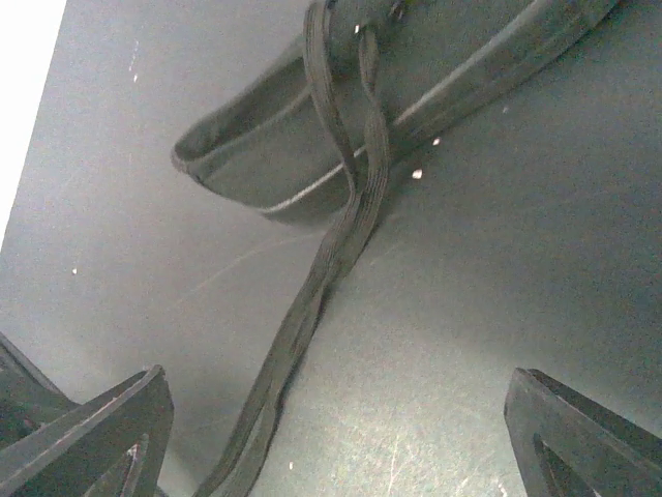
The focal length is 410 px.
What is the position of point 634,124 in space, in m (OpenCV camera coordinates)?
(0.113, -0.046, 0.147)

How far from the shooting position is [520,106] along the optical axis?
0.173 meters

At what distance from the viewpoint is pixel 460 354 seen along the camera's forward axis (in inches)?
6.71

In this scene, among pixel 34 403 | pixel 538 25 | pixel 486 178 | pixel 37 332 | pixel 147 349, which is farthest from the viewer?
pixel 37 332

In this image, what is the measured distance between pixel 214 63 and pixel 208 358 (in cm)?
22.4

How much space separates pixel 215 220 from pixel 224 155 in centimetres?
10.2

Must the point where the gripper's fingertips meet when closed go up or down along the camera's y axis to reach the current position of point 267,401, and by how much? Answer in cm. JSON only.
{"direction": "down", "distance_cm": 5.2}

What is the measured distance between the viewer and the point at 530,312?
0.517 ft

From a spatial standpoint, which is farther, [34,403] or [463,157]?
[34,403]

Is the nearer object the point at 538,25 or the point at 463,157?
the point at 538,25

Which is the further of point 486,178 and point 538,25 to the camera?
point 486,178

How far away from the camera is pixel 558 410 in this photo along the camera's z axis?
0.072 meters

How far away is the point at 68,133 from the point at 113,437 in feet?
1.697

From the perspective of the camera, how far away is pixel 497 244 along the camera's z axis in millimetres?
169

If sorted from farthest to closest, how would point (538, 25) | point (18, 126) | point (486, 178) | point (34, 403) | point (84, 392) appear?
point (18, 126)
point (84, 392)
point (34, 403)
point (486, 178)
point (538, 25)

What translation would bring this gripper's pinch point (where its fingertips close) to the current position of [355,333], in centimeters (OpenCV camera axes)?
(1.1, 0.9, 10.7)

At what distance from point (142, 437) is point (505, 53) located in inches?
6.87

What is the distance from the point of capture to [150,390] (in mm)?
85

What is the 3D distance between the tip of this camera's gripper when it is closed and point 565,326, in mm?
102

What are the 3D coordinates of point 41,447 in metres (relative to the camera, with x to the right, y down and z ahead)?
(-0.044, 0.031, 0.062)

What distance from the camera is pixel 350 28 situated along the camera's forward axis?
0.155 metres

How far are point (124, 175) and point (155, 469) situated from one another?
13.63 inches

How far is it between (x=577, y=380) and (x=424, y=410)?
0.061 meters

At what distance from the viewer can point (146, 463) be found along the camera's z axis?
84 mm

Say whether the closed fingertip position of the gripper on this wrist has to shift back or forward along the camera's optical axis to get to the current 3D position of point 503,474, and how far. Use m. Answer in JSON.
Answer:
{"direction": "forward", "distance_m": 0.058}

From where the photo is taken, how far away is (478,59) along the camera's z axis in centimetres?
15.8

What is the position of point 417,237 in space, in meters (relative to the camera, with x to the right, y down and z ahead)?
(0.043, -0.006, 0.191)
